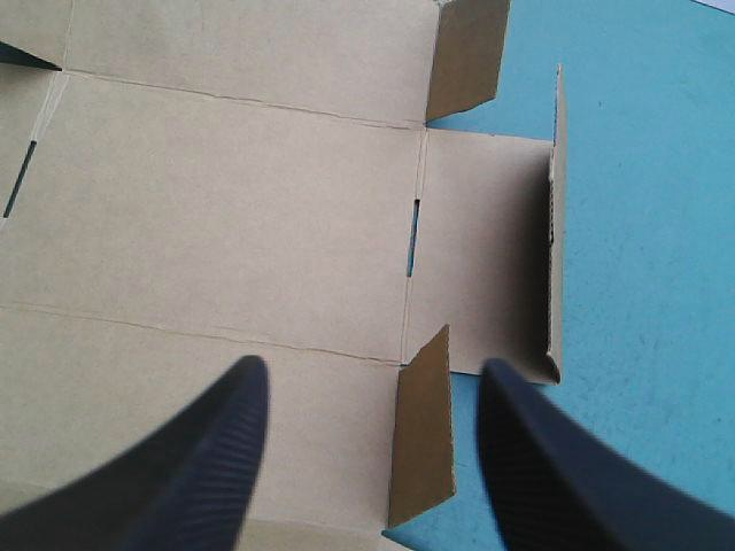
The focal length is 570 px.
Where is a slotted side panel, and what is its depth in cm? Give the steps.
Position in the image: (478, 251)
Endpoints: (477, 372), (498, 136)
Apparent size = √((498 − 477)² + (372 − 136)²) = 237 px
Actual size ≈ 18.1 cm
Depth = focal length × actual size ÷ apparent size = 570 × 18.1 ÷ 237 = 43.5 cm
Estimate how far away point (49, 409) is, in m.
0.347
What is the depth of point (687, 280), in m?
0.413
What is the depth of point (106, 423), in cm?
34.7
